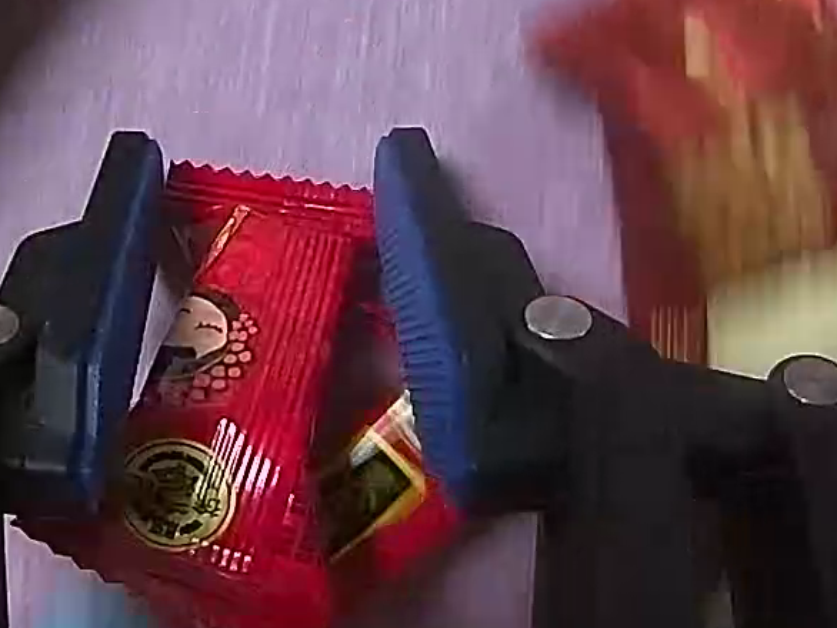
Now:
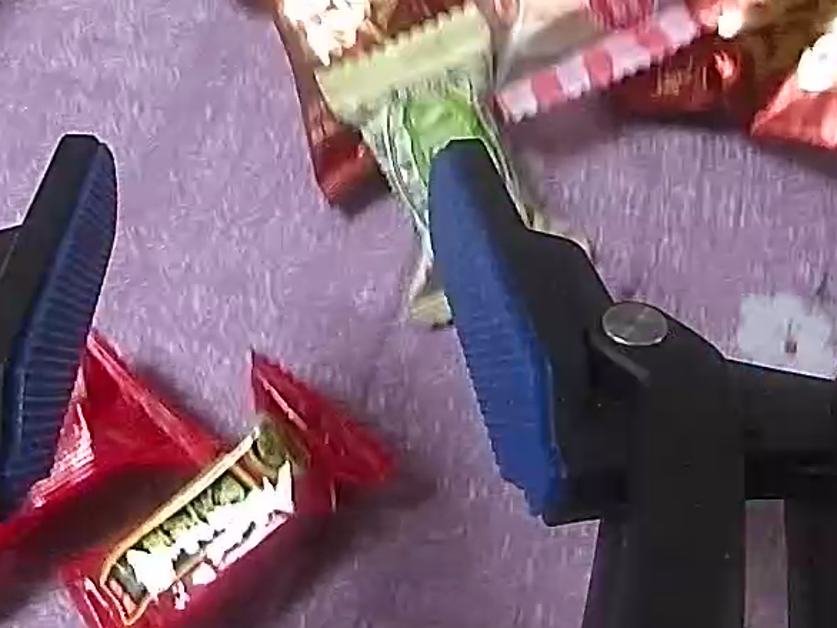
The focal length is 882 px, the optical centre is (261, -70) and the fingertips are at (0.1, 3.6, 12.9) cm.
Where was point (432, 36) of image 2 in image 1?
out of view
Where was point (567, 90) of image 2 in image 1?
out of view
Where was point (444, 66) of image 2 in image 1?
out of view
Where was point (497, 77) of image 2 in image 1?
out of view
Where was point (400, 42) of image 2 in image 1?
[818, 265]
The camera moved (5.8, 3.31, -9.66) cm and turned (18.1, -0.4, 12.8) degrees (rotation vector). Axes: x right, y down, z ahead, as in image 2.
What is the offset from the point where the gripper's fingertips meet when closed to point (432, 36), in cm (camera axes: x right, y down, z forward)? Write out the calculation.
In image 1: out of view, so can't triangulate
Depth by eye ≈ 16.9 cm
Right of the camera = (x - centre x) * depth / focal length = (432 - 261) * 16.9 / 882 = 3.3 cm
Down from the camera = (y - centre y) * depth / focal length = (36 - (-70)) * 16.9 / 882 = 2.0 cm
Offset = (right, down, depth) - fingertips = (3.3, 2.0, 16.9) - (0.1, 3.6, 12.9) = (3.2, -1.6, 4.0) cm
Would the fingertips close on that exact spot? no
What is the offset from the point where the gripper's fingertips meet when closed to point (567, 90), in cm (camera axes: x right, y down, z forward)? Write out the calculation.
In image 1: out of view, so can't triangulate
Depth by eye ≈ 15.4 cm
Right of the camera ≈ 5.7 cm
Down from the camera ≈ 3.0 cm
Offset = (right, down, depth) - fingertips = (5.7, 3.0, 15.4) - (0.1, 3.6, 12.9) = (5.6, -0.6, 2.5) cm
Would the fingertips close on that exact spot? no
